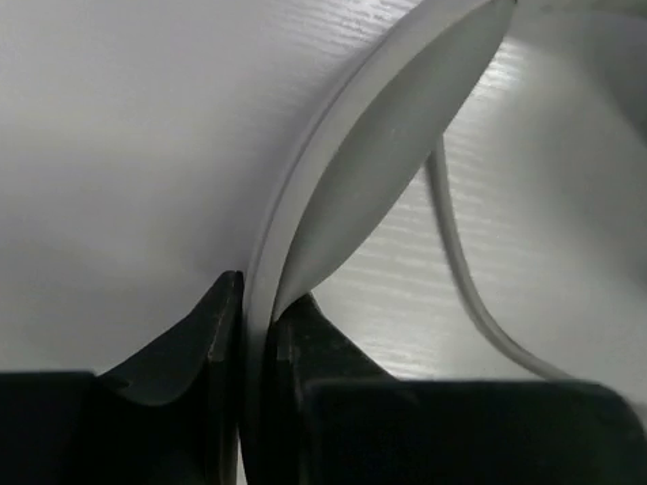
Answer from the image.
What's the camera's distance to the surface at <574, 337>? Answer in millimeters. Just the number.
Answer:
165
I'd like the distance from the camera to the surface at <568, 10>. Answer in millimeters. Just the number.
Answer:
131
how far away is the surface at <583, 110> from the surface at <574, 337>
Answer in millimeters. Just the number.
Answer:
66
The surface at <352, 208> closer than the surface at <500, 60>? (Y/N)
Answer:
Y
